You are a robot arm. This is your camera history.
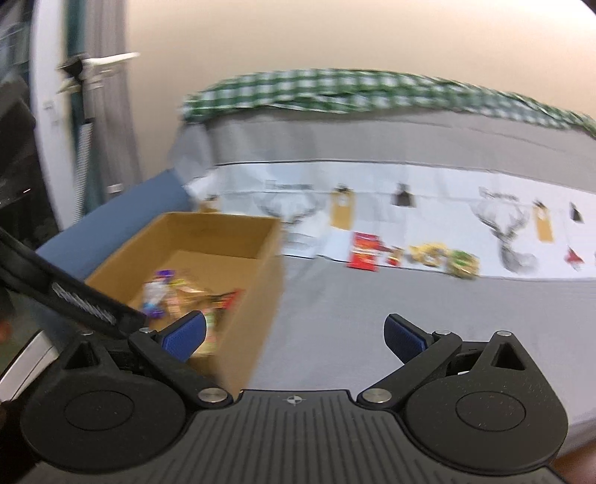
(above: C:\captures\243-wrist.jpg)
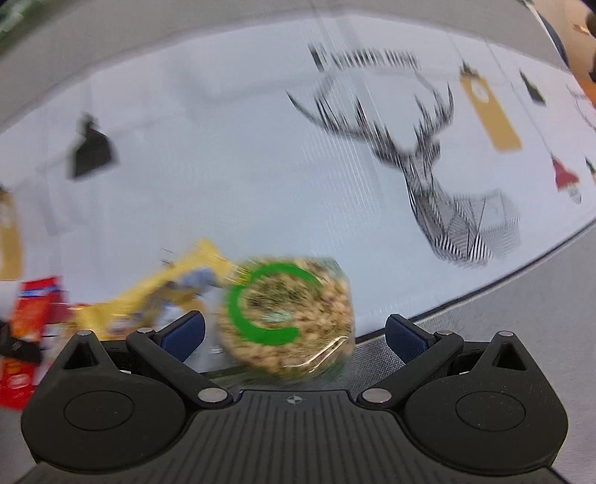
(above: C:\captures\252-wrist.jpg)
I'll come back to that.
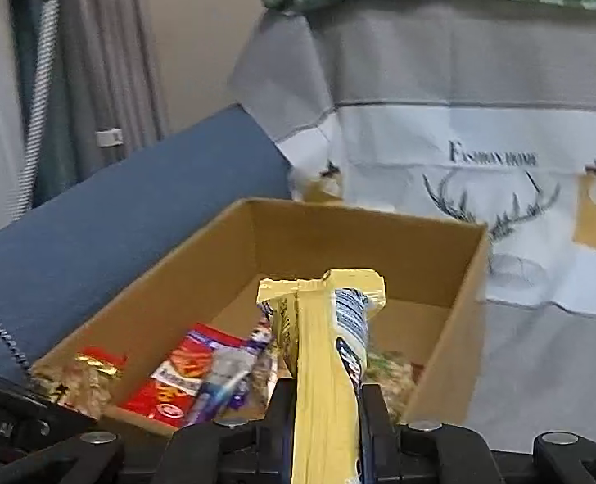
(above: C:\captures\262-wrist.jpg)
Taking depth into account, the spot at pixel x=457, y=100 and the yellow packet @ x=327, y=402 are 0.766 m apart.
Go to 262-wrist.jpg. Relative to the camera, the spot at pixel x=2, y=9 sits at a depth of 1.080 m.
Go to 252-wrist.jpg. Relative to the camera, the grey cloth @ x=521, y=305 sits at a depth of 0.152 m.
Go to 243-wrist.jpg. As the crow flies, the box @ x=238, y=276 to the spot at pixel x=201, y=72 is 0.807 m.
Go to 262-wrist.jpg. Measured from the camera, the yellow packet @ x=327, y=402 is 0.116 m away.
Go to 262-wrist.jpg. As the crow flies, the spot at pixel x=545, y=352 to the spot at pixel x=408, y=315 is 0.147 m.
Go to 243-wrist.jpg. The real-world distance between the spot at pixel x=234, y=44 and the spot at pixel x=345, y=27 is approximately 0.385 m.
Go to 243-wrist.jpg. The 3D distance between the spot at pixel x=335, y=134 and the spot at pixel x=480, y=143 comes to 0.428 m.
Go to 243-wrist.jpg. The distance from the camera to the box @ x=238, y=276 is 0.541 m.
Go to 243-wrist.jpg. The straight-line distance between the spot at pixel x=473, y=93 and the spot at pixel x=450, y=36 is 0.239 m.
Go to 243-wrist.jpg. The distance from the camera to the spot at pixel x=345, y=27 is 0.681 m.
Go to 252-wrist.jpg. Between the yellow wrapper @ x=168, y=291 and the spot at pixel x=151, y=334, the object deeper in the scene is the yellow wrapper @ x=168, y=291.
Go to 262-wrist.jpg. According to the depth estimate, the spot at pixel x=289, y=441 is 0.108 m from the camera.
